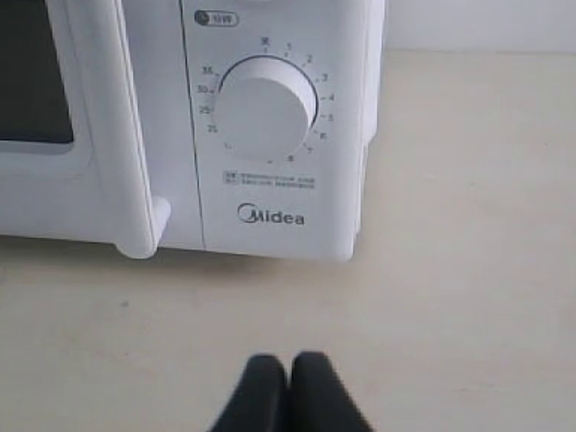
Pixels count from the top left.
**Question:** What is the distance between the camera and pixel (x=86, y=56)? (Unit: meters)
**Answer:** Approximately 0.306 m.

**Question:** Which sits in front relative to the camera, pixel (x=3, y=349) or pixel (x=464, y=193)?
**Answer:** Pixel (x=3, y=349) is the nearer one.

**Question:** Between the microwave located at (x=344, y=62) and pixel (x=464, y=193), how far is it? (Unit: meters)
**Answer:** I'd say 0.182 m.

